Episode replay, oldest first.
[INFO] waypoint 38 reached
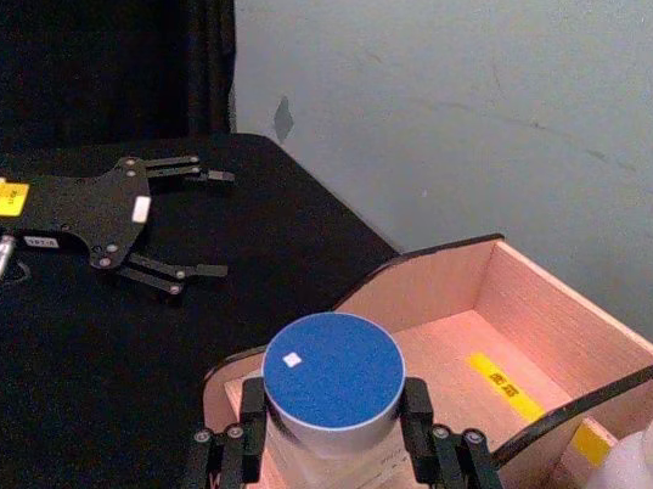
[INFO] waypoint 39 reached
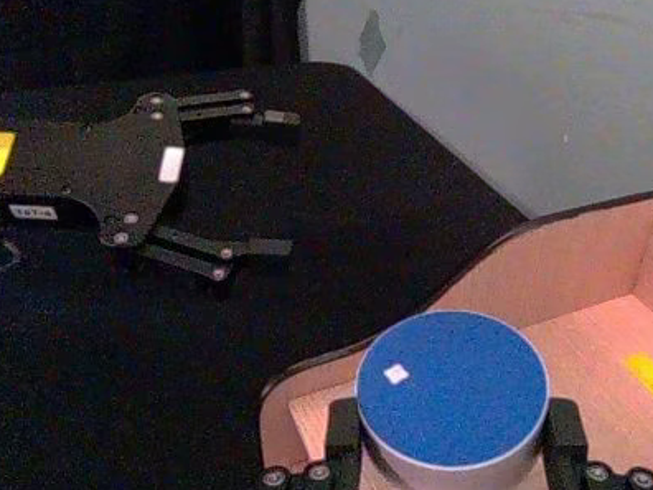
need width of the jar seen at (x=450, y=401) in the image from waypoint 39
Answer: 4.7 centimetres.
